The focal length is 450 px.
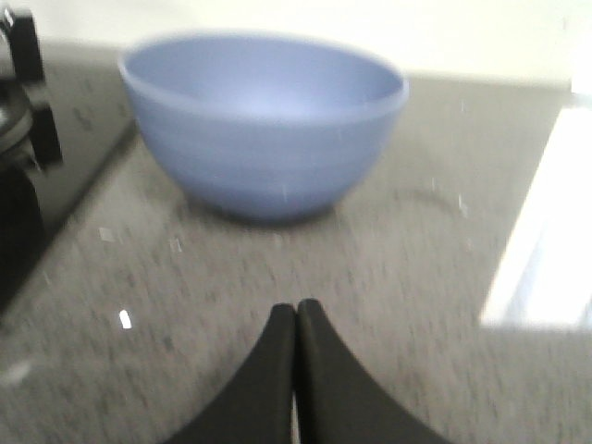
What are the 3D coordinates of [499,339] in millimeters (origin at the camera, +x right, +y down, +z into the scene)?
(86, 55, 197)

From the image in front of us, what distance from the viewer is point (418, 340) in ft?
0.628

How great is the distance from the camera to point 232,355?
176mm

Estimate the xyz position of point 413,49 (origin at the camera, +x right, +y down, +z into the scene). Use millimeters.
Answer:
(136, -196, 547)

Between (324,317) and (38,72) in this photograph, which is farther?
(38,72)

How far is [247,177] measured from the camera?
0.201 metres

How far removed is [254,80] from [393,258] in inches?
6.29

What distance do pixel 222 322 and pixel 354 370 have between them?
0.118 m

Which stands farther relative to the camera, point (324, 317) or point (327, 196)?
point (327, 196)

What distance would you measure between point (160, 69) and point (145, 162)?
2.54 inches

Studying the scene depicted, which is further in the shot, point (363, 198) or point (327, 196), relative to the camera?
point (363, 198)

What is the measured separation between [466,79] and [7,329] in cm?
54.1

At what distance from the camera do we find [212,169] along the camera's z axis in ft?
0.660

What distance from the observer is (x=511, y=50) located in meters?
0.551

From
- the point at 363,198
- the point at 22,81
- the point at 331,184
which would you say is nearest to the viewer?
the point at 331,184

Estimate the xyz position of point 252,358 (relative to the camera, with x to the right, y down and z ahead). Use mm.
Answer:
(-9, 27, 85)

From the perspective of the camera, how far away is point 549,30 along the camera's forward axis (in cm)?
54.0

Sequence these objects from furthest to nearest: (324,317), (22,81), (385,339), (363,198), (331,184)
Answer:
(22,81)
(363,198)
(331,184)
(385,339)
(324,317)

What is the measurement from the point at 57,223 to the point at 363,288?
0.155 m

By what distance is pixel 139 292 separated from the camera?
199 millimetres

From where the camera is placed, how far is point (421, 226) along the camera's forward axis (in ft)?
0.881

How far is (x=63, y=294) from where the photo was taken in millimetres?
193

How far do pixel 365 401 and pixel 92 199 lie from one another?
0.755ft
